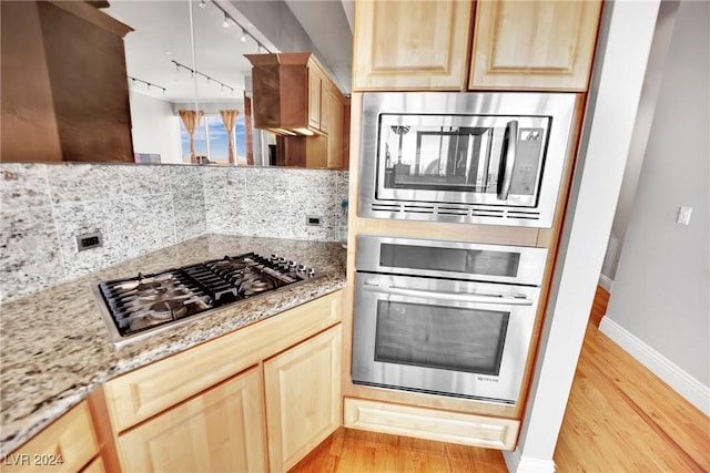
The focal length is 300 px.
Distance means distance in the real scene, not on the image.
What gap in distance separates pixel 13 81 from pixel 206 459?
137 cm

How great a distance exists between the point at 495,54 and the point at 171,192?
163 centimetres

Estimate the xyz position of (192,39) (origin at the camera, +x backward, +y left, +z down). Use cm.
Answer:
(-144, 79, -96)

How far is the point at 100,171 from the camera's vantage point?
1221 mm

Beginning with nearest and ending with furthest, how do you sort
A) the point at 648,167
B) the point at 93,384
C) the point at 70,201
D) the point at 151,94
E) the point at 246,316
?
the point at 93,384
the point at 246,316
the point at 70,201
the point at 151,94
the point at 648,167

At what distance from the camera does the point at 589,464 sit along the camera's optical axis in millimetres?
1455

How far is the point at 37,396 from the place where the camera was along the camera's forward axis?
0.60 m

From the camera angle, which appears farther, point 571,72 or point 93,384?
point 571,72

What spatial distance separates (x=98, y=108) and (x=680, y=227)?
11.2ft

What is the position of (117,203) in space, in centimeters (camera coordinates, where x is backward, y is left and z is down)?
(-130, 104, -15)

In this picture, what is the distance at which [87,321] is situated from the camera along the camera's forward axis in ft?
2.88

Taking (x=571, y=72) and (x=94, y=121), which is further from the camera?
(x=94, y=121)

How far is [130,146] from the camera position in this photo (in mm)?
1358

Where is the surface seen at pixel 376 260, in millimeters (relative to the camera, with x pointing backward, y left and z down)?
(-1247, -91, 103)

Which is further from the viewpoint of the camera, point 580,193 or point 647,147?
point 647,147

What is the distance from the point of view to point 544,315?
1.23m

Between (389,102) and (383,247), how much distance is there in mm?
560

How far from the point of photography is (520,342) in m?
1.24

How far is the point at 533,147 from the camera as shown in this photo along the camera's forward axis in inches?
41.8

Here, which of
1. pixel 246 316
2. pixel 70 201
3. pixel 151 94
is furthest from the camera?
pixel 151 94

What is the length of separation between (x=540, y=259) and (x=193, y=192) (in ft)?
6.00

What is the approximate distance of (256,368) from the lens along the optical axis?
103 cm

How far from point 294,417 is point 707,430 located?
2.31m
